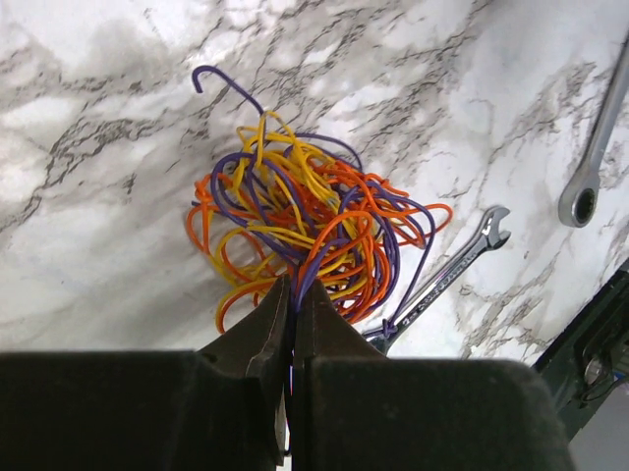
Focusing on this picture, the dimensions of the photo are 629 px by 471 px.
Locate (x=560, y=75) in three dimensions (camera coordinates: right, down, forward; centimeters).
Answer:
(17.4, -11.8, 27.2)

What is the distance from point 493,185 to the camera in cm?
25.8

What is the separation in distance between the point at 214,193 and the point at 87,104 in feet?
0.18

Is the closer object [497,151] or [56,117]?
[56,117]

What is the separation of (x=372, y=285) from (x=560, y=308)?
0.26 meters

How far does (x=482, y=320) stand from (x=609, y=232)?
0.18m

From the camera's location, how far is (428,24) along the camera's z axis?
20.4 cm

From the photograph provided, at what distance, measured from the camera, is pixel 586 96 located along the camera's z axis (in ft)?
0.96

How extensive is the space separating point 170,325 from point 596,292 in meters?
0.39

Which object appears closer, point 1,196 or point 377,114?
point 1,196

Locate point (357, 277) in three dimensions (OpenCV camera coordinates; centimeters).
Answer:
(1.8, 1.6, 17.0)

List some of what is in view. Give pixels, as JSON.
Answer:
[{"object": "cables", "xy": [306, 231]}]

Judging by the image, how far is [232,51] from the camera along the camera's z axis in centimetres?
15.7

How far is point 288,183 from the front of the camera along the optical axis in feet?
0.51

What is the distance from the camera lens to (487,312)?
0.926ft

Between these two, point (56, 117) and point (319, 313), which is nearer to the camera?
point (319, 313)

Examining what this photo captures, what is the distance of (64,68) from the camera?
0.426ft

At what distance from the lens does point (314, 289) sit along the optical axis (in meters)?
0.13
